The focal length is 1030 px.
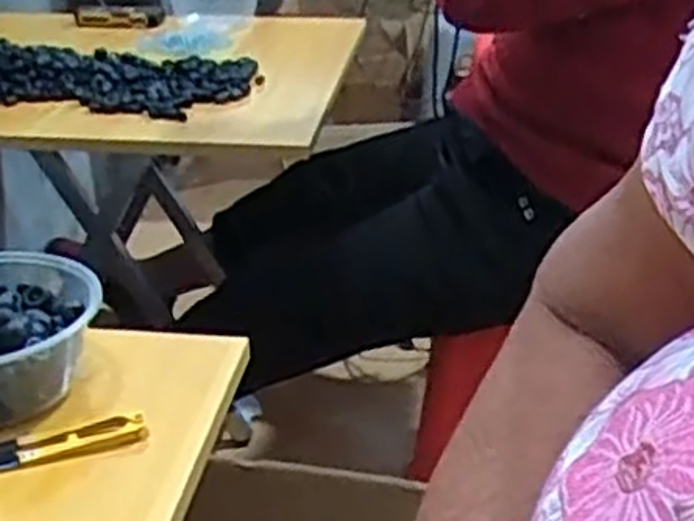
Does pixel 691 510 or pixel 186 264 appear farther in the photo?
pixel 186 264

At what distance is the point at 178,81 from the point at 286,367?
0.349 metres

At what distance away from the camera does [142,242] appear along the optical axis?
191.7 centimetres

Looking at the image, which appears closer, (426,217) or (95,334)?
(95,334)

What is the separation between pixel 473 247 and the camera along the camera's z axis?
3.876 ft

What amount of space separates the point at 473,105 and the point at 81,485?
0.764 metres

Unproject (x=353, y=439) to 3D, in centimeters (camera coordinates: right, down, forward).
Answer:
(0.9, 25.9, 148.4)

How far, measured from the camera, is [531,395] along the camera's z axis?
0.340 m

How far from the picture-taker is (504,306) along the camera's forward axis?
3.868ft

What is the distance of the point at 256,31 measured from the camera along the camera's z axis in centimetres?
146.8

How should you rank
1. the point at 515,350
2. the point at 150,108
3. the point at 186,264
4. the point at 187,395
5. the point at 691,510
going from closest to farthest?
the point at 691,510
the point at 515,350
the point at 187,395
the point at 150,108
the point at 186,264

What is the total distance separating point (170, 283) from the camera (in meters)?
1.532

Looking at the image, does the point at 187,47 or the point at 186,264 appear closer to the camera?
the point at 187,47

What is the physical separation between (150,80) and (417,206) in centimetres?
33.4

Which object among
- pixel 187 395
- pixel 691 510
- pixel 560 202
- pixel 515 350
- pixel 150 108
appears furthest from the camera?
pixel 560 202

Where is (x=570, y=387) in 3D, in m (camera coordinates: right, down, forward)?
(0.072, 0.041, 0.336)

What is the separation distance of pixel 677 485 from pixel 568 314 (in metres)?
0.155

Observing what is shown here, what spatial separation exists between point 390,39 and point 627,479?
7.689 feet

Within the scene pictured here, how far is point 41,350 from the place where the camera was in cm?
53.7

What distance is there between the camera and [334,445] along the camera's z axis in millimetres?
1476

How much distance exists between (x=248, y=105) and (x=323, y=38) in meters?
0.278

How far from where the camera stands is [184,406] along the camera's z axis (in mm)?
583

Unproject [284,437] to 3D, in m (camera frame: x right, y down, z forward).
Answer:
(-0.089, 0.253, 1.456)
